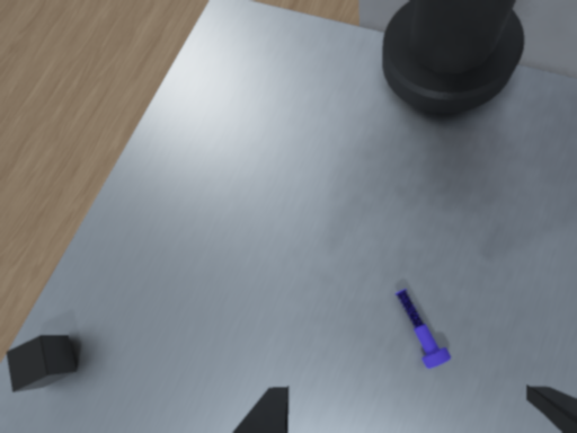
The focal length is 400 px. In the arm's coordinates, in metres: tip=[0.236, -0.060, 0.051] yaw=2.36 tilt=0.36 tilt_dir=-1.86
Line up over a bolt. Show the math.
Bolt: pixel (424, 334)
Where the gripper would land: (393, 370)
Offset right in the image ≈ 0.018 m
Offset up in the image ≈ 0.020 m
Image right, in the arm's axes = (cos(yaw), sin(yaw)) = (cos(2.36), sin(2.36)) = (-0.710, 0.704)
Image up, in the arm's axes = (-sin(yaw), cos(yaw)) = (-0.704, -0.710)
Move = offset right × image right + offset up × image up = 0.018 × (-0.710, 0.704) + 0.020 × (-0.704, -0.710) = (-0.027, -0.002) m
Goal = tip + move = (0.236, -0.060) + (-0.027, -0.002) = (0.209, -0.062) m
Length of the move = √((-0.027)² + (-0.002)²) = 0.027 m
Lined up already (within 0.02 m)? 0.027 ≥ 0.02, so no
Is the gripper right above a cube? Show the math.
Cube: pixel (40, 362)
Where the gripper would land: (393, 370)
Offset right in the image ≈ -0.216 m
Offset up in the image ≈ 0.004 m
Image right, in the arm's axes = (cos(yaw), sin(yaw)) = (cos(2.36), sin(2.36)) = (-0.710, 0.704)
Image up, in the arm's axes = (-sin(yaw), cos(yaw)) = (-0.704, -0.710)
Move = offset right × image right + offset up × image up = -0.216 × (-0.710, 0.704) + 0.004 × (-0.704, -0.710) = (0.151, -0.155) m
Goal = tip + move = (0.236, -0.060) + (0.151, -0.155) = (0.387, -0.215) m
Length of the move = √(0.151² + (-0.155)²) = 0.216 m
Lined up (within 0.02 m)? 0.216 ≥ 0.02, so no
